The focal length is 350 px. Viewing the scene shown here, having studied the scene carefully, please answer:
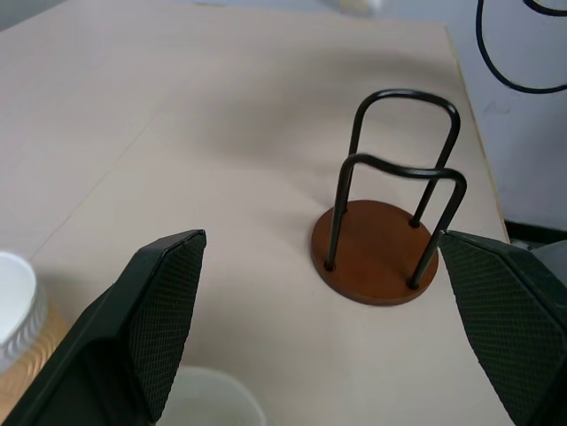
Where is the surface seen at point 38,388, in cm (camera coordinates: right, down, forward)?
(-3.7, 2.6, 5.2)

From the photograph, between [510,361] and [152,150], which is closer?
[510,361]

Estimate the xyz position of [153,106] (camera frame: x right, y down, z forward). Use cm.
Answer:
(-16.6, -13.8, 44.6)

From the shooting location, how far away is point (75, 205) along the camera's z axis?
1.088 feet

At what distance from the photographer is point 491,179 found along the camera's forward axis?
13.75 inches

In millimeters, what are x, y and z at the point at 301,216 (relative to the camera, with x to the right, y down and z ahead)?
(16, 1, 315)

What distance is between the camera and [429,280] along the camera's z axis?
26.2 centimetres

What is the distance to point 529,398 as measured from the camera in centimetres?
6.6

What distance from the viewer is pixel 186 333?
87mm

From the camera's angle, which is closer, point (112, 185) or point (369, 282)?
point (369, 282)

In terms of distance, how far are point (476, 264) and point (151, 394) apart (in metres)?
0.078

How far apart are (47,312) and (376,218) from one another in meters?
0.242

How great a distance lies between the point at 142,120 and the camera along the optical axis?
42.6cm

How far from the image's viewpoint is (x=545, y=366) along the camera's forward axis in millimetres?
62

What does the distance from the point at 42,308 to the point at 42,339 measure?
0.015 m

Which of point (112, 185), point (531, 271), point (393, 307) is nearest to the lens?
point (531, 271)

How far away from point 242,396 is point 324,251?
155mm

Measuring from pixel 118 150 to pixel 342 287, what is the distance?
0.289 meters

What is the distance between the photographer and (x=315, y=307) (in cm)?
25.9

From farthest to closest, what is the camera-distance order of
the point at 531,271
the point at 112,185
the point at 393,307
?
the point at 112,185 > the point at 393,307 > the point at 531,271

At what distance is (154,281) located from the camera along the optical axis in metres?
0.068

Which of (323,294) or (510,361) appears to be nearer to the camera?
(510,361)

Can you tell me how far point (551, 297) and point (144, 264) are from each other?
7.9 cm
